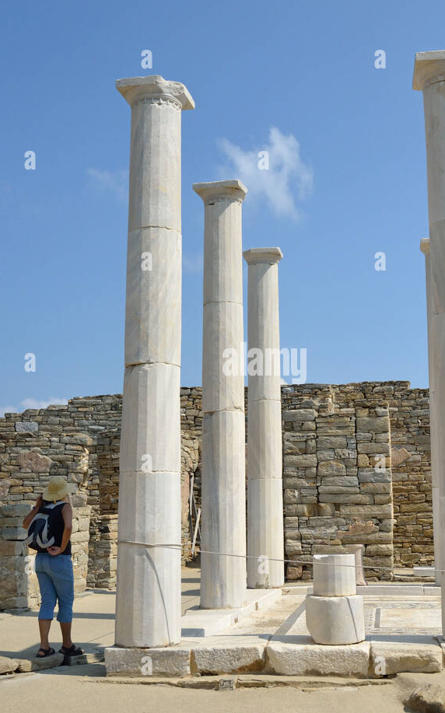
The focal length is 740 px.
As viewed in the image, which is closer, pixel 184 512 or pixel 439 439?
pixel 439 439

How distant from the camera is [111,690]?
6385 mm

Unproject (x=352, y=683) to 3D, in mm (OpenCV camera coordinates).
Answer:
(1155, 2908, 6372)

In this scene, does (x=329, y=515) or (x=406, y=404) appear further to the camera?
(x=406, y=404)

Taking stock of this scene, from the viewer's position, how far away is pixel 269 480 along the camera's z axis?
11.9 meters

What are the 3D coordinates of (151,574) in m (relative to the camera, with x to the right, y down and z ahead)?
(-0.68, 2.08, 6.99)

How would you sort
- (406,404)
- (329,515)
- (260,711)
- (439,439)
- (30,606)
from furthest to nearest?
(406,404) → (329,515) → (30,606) → (439,439) → (260,711)

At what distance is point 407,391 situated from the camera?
1769 centimetres

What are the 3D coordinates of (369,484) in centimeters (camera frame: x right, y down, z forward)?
(280, 245, 1392)

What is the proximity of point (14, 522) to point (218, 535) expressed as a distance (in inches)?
145

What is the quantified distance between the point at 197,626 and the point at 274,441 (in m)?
4.80

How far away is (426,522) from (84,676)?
1103 centimetres

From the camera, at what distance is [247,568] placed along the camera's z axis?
11.9m

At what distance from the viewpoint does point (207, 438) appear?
395 inches

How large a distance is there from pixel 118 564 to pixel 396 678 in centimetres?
281

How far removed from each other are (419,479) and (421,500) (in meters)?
0.52

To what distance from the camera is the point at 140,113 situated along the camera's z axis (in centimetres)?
795

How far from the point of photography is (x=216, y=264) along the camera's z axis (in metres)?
10.6

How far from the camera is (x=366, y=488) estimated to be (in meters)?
13.9

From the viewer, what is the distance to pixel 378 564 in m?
13.5

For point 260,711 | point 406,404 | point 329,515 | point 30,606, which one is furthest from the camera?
point 406,404

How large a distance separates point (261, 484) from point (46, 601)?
495cm
